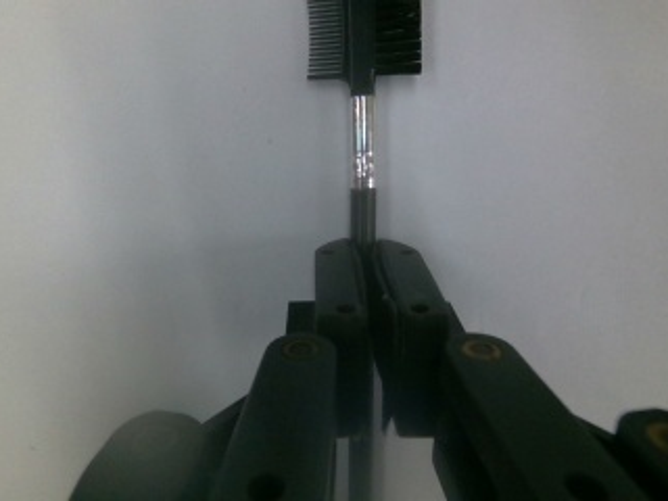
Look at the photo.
The point at (301, 140) has a depth from the camera of 11 centimeters.
In the real scene, the brush @ (362, 63) and the table @ (90, 157) are separated by 7 centimeters, point to point.
Measured from the camera, the table @ (90, 157) sits behind the brush @ (362, 63) by 2 centimeters.
